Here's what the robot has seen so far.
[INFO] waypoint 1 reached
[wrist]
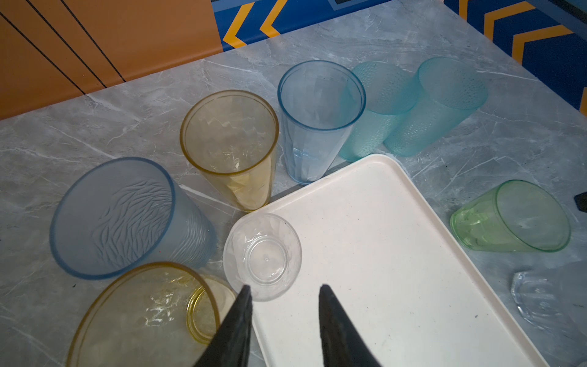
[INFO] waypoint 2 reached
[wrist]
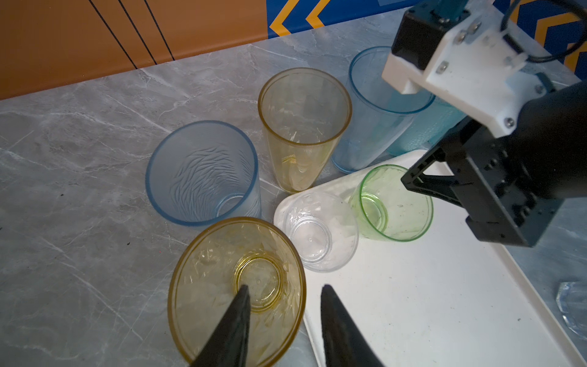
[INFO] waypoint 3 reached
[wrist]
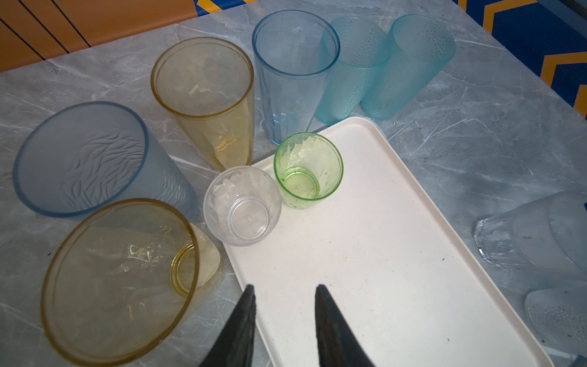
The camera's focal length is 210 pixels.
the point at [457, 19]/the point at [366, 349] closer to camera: point at [366, 349]
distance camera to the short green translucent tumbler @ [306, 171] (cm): 29.3
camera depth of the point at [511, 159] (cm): 33.4
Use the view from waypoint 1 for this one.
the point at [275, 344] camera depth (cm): 23.0
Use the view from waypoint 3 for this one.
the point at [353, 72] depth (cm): 22.6
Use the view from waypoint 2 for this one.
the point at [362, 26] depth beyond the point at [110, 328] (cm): 21.5
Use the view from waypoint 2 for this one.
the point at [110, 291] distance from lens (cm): 24.6
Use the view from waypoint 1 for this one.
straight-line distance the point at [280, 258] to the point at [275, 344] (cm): 8.5
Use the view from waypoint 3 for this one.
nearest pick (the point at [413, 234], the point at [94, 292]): point at [94, 292]
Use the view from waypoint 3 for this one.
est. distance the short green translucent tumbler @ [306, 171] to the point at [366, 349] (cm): 20.8
